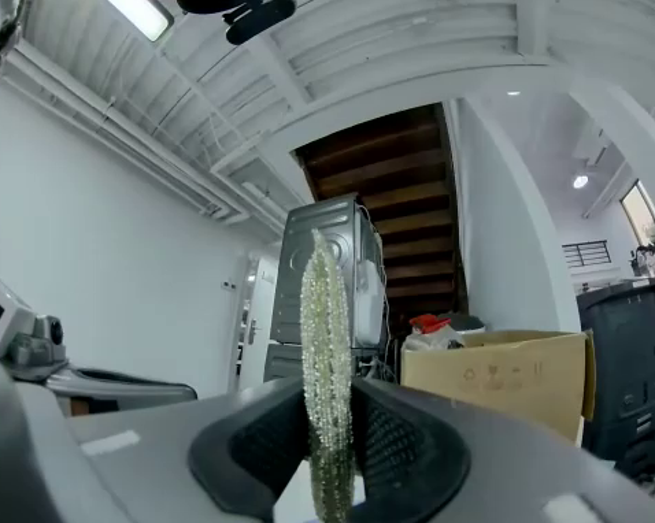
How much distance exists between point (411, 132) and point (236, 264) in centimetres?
244.3

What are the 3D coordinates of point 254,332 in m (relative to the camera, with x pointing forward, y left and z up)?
(2.574, 0.982, -0.930)

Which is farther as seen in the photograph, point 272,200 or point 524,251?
point 272,200

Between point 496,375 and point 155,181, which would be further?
point 155,181

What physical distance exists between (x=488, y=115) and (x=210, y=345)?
3194 millimetres

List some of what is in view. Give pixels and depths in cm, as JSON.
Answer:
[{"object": "scrubber", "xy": [328, 371], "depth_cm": 7.4}]

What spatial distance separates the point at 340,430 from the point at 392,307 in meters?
2.578

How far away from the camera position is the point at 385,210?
1853 millimetres

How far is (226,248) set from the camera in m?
2.526

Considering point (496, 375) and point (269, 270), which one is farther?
point (269, 270)

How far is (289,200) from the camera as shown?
7.878 feet

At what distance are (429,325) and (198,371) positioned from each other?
2.398m

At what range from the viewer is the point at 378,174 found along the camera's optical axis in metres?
1.663

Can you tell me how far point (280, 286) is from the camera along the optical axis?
112.3cm

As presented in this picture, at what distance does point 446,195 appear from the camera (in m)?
1.573

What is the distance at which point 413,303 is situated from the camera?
2.383m

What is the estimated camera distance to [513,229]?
2.662ft

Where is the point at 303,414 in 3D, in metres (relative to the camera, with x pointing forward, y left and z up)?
(0.080, 0.011, -0.069)
